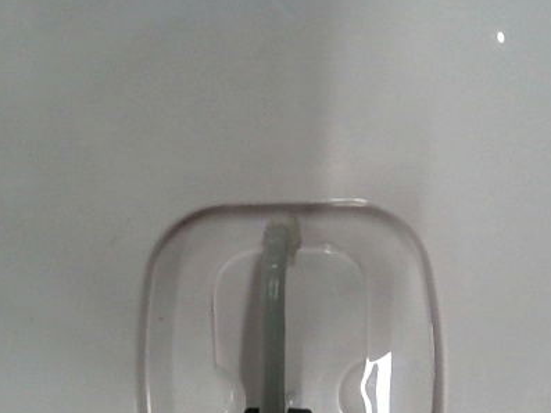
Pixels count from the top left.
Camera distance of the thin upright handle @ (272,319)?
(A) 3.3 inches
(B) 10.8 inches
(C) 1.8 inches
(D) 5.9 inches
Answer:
D
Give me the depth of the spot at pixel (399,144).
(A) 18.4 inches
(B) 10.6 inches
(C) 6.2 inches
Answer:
C
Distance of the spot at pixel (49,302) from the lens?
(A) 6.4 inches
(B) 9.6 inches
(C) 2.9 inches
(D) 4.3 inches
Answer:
A
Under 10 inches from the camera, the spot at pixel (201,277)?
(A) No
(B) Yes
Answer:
B
